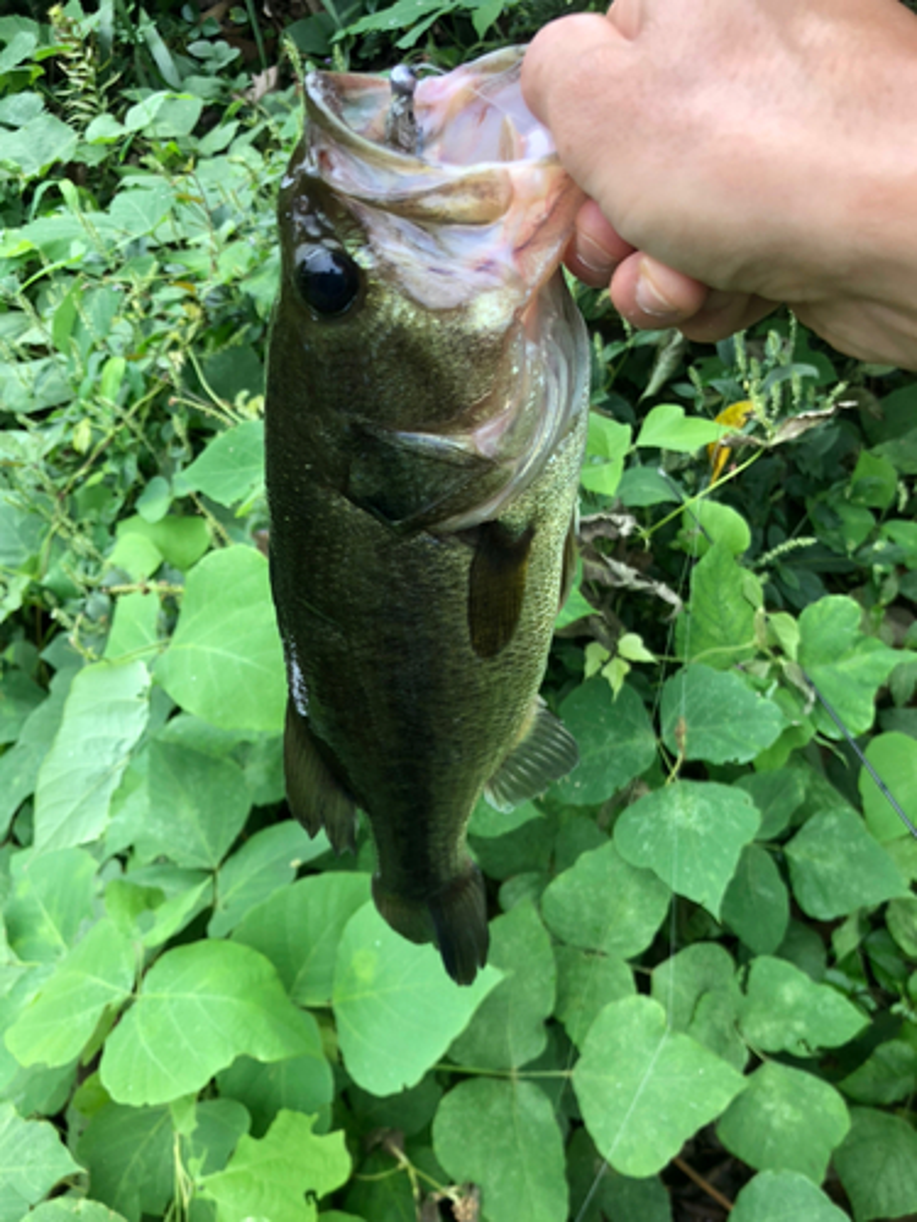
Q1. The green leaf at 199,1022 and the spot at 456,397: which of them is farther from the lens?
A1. the green leaf at 199,1022

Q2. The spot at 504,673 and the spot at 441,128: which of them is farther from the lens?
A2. the spot at 504,673

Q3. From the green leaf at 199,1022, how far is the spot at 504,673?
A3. around 0.223 m

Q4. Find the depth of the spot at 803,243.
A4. around 0.336 m

